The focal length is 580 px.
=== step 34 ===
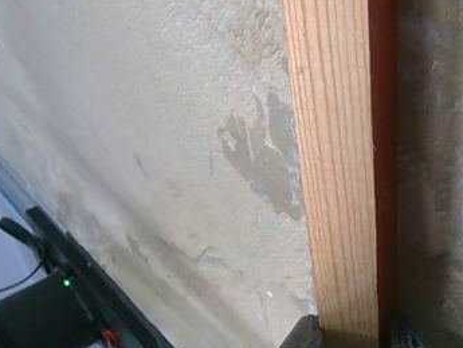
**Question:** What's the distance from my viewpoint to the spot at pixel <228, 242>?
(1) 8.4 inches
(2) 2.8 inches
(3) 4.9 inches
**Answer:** 1

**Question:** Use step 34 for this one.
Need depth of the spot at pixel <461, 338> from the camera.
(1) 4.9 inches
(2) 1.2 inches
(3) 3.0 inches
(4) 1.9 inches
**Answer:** 1

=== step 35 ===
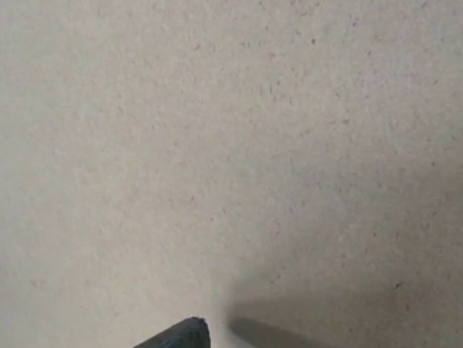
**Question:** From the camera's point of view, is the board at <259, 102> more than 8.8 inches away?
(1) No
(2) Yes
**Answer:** 1

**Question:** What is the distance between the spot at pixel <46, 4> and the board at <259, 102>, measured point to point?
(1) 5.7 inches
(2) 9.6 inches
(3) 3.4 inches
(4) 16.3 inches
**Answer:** 3

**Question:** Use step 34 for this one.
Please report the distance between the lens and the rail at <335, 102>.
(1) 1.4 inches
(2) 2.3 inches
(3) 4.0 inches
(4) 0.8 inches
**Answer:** 3

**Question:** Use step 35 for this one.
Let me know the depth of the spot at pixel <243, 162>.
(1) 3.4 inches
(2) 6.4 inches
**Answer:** 2

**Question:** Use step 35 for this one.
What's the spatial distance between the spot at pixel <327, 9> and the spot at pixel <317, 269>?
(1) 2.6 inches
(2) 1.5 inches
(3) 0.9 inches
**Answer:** 1

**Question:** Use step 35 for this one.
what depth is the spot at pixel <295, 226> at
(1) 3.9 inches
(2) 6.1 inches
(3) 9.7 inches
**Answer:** 2

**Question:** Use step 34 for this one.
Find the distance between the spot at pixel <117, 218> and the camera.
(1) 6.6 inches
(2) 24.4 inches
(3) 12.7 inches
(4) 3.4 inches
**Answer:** 3

